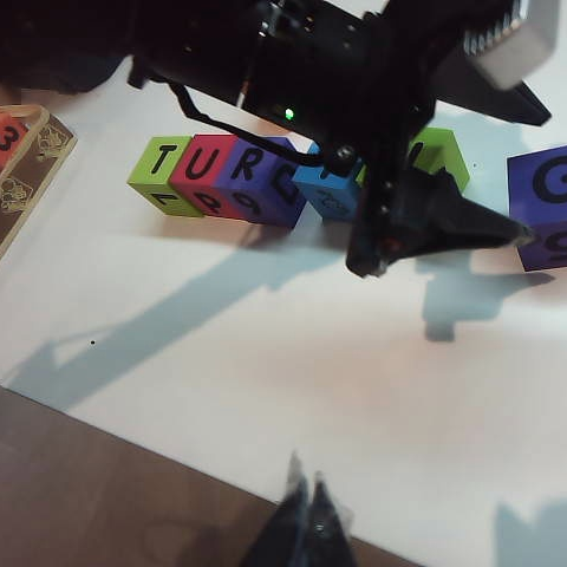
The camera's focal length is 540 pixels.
In the wrist camera image, does the blue block at (332, 194) need to be moved right or left to be at the red block at (203, 160)? Format: JSON Answer: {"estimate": "left"}
Would a leftward move of the gripper carry it away from the purple end block at (255, 183)? Format: JSON Answer: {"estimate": false}
